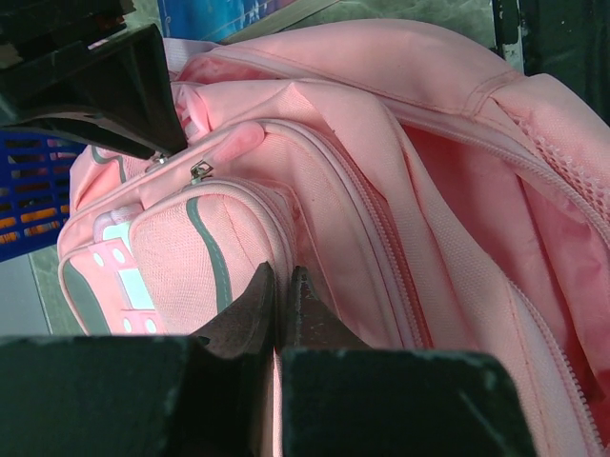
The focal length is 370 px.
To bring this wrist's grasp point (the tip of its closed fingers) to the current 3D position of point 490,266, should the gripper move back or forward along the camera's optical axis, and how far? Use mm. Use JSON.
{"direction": "back", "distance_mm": 20}

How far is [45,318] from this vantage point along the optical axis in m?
0.637

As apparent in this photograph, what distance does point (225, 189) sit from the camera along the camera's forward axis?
155 millimetres

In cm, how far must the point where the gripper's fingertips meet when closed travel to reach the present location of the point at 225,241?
3.4

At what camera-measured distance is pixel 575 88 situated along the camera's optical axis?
0.695 ft

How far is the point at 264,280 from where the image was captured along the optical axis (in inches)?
4.81

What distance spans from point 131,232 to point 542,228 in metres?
0.216

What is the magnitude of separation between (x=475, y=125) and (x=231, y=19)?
0.216m

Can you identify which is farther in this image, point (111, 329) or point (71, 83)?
point (111, 329)

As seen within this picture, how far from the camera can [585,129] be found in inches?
5.20

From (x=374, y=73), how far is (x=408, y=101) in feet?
0.081

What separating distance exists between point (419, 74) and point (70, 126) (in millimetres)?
195

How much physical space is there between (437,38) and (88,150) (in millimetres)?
288

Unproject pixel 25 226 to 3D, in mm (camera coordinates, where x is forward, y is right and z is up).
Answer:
(400, -302, 5)

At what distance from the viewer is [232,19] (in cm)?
28.4

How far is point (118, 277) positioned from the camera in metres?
0.288

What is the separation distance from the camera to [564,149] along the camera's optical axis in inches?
5.40

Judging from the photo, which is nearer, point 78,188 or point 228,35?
point 228,35

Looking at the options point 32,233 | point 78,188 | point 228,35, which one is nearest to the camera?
point 228,35

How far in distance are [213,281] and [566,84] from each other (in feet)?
0.744

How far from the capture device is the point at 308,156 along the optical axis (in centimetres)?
15.4

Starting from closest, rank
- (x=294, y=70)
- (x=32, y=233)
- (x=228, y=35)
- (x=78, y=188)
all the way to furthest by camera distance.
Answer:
(x=294, y=70) < (x=228, y=35) < (x=78, y=188) < (x=32, y=233)

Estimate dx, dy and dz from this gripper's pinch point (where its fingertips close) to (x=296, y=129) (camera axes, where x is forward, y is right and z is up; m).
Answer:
(0.010, 0.003, 0.061)

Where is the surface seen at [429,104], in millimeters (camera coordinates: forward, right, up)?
(168, 57, 57)

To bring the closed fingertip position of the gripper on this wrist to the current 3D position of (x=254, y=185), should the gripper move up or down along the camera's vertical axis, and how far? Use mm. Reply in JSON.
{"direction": "up", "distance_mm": 37}

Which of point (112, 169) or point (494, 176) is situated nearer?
point (494, 176)

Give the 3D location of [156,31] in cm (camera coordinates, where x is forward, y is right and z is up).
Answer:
(20.9, -8.3, 11.2)
